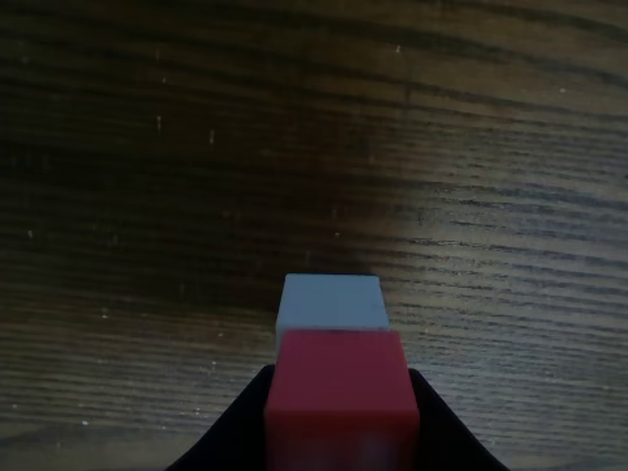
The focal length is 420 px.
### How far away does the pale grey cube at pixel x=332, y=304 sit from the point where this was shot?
Roughly 10.2 centimetres from the viewpoint.

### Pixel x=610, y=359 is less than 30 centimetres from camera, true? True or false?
true

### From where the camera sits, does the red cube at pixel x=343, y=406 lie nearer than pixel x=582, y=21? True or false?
true

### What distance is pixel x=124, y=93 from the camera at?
Maybe 10.5 centimetres.

